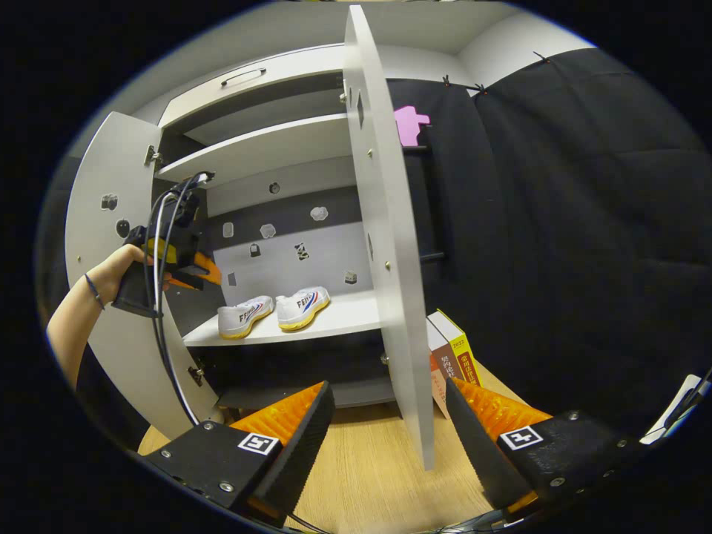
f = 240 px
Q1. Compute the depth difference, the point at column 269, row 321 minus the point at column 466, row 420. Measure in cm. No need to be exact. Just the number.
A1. 43

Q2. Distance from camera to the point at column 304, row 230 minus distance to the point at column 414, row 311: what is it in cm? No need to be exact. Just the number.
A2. 52

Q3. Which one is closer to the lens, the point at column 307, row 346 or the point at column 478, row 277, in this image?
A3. point at column 307, row 346

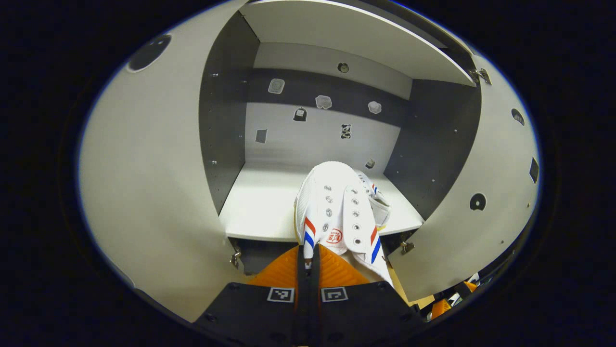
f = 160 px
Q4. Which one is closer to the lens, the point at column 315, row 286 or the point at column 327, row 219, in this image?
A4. point at column 315, row 286

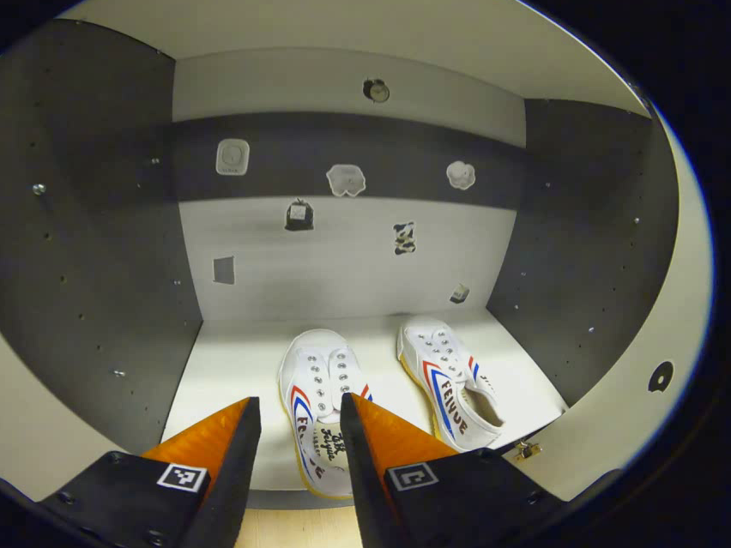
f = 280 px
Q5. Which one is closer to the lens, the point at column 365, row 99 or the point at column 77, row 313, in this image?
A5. point at column 77, row 313

